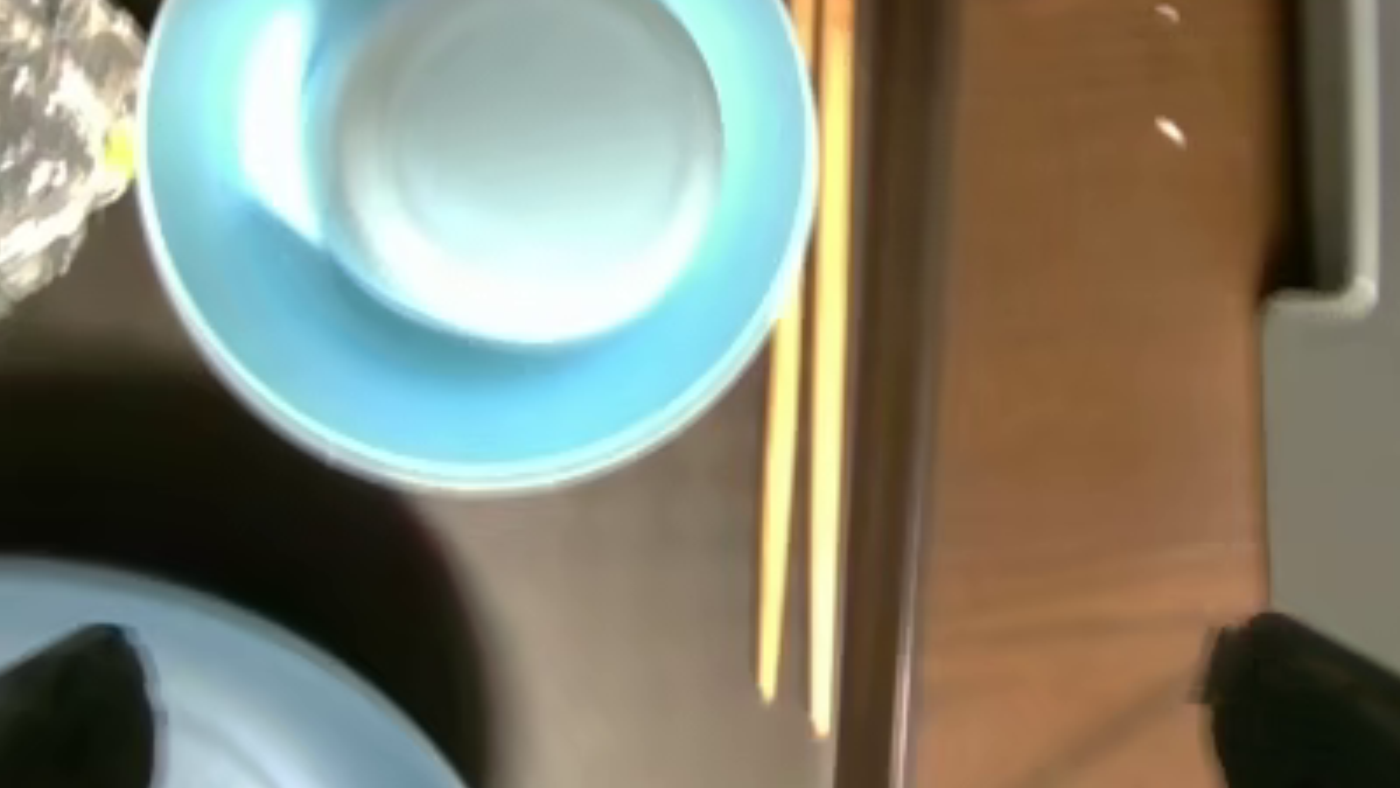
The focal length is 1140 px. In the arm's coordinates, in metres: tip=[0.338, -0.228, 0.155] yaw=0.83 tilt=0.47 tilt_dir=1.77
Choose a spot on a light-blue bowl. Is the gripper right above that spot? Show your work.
Light-blue bowl: pixel (435, 411)
Going straight down, the gripper lands at: (472, 400)
Error right in the image ~ -0.007 m
Error up in the image ~ -0.001 m
Image right, in the arm's axes = (cos(yaw), sin(yaw)) = (cos(0.83), sin(0.83)) = (0.675, 0.738)
Image up, in the arm's axes = (-sin(yaw), cos(yaw)) = (-0.738, 0.675)
Move = error right * image right + error up * image up = -0.007 * (0.675, 0.738) + (-0.001) * (-0.738, 0.675) = (-0.004, -0.006) m
New position = tip + move = (0.338, -0.228) + (-0.004, -0.006) = (0.334, -0.234) m
Length of the move = sqrt((-0.004)**2 + (-0.006)**2) = 0.007 m
Lined up (within 0.02 m)? 0.007 < 0.02, so yes
